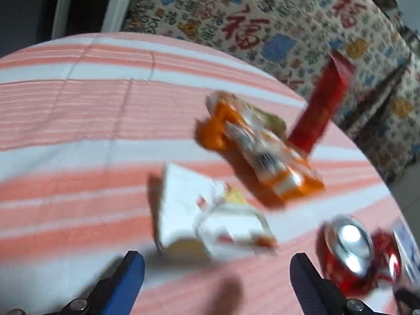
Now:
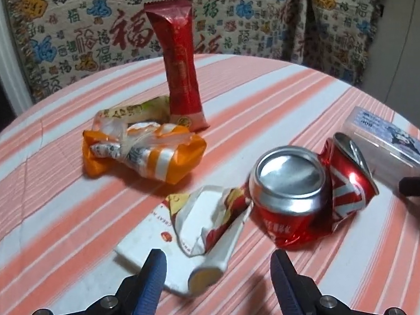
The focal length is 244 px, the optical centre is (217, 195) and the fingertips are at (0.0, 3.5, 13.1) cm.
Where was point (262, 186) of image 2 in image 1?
[337, 237]
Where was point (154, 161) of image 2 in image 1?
[282, 176]
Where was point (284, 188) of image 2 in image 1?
[350, 246]
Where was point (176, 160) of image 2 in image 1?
[300, 186]
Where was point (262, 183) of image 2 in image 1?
[338, 235]
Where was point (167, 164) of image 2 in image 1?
[293, 186]
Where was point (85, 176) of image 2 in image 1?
[197, 141]
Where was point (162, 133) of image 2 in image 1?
[292, 156]
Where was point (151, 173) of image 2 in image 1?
[270, 183]
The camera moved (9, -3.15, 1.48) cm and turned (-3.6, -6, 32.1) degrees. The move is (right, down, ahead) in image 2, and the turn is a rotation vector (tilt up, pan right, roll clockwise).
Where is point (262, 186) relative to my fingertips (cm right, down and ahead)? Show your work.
Match in image 1: (337, 237)
Lens distortion: too large to triangulate
Estimated depth ~ 14.8 cm
Right of the camera = (x - centre x) * depth / focal length = (262 - 217) * 14.8 / 244 = 2.7 cm
Down from the camera = (y - centre y) * depth / focal length = (186 - 195) * 14.8 / 244 = -0.5 cm
From the fingertips = (right, down, depth) - fingertips = (2.7, -0.5, 14.8) - (0.0, 3.5, 13.1) = (2.7, -4.0, 1.7) cm
Is that point where the fingertips would close? no
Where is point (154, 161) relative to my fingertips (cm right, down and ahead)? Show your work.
Match in image 1: (282, 176)
Lens distortion: small
Without the rotation = (282, 176) rotated by (3.6, 6, -32.1) degrees = (284, 120)
Disparity in x = 284 - 154 = 130 px
Pixels from centre = 284 - 217 = 67 px
Depth = (focal length * move right - pixels from centre * move ahead) / disparity = (244 * 9 - 67 * 1.48) / 130 = (2196 - 99.16) / 130 = 2096.84 / 130 = 16.1 cm
Right of the camera = (x - centre x) * depth / focal length = (154 - 217) * 16.1 / 244 = -4.2 cm
Down from the camera = (y - centre y) * depth / focal length = (161 - 195) * 16.1 / 244 = -2.2 cm
From the fingertips = (right, down, depth) - fingertips = (-4.2, -2.2, 16.1) - (0.0, 3.5, 13.1) = (-4.2, -5.7, 3.0) cm
Is that point where the fingertips would close? no
